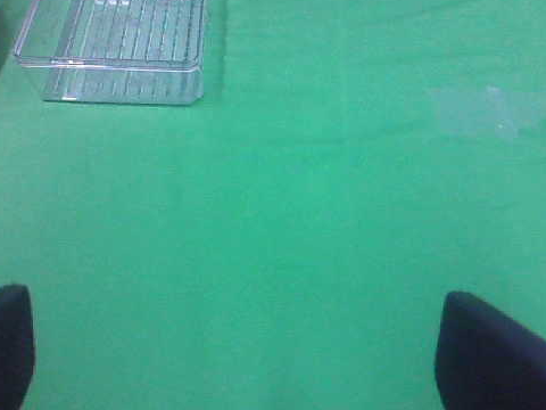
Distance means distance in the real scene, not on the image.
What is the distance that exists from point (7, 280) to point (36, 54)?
183 millimetres

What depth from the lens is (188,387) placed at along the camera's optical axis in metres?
0.32

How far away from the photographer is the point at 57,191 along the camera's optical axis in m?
0.38

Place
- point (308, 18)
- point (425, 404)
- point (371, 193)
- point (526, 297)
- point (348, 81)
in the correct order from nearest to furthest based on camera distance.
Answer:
point (425, 404) < point (526, 297) < point (371, 193) < point (348, 81) < point (308, 18)

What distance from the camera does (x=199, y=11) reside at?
48.2cm

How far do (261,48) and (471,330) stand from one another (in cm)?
38.3

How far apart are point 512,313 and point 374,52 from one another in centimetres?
22.6

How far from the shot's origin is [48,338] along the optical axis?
0.33 metres

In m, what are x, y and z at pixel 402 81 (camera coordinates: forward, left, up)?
(0.447, -0.100, 0.096)

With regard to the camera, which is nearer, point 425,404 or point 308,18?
point 425,404

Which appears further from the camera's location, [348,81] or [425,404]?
[348,81]

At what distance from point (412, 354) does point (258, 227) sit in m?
0.12

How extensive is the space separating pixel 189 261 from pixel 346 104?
0.568ft

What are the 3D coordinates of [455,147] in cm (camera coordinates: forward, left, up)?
(41.4, -12.9, 4.1)

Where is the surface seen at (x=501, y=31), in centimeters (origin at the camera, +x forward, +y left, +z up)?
(48.1, -18.8, 14.4)

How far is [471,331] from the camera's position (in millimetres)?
112

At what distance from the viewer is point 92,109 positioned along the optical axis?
1.371 ft

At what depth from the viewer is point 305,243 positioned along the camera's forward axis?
0.37 meters

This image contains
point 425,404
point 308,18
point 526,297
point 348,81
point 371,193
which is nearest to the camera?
point 425,404

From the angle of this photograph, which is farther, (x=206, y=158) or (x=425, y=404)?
(x=206, y=158)

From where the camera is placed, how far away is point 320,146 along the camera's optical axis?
1.342 ft

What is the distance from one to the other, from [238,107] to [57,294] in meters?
0.18

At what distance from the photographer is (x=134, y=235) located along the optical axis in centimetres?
36.4
